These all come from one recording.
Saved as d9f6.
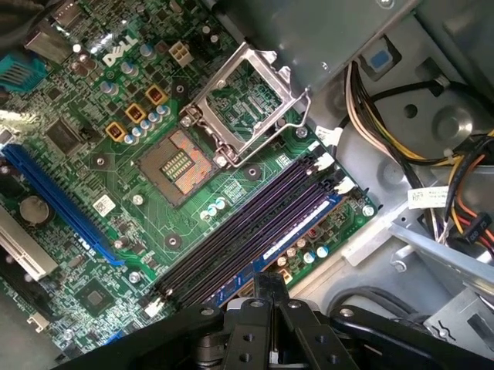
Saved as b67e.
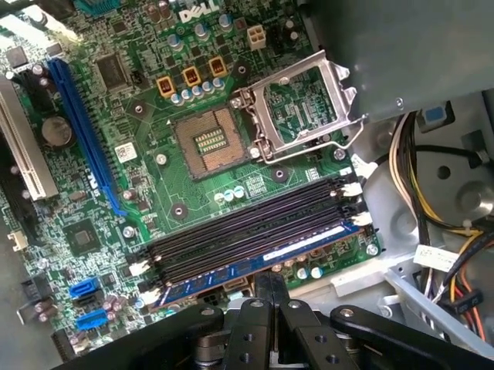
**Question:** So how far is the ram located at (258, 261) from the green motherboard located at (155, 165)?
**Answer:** 0.10 meters

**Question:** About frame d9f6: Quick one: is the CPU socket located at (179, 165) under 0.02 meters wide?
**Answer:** No

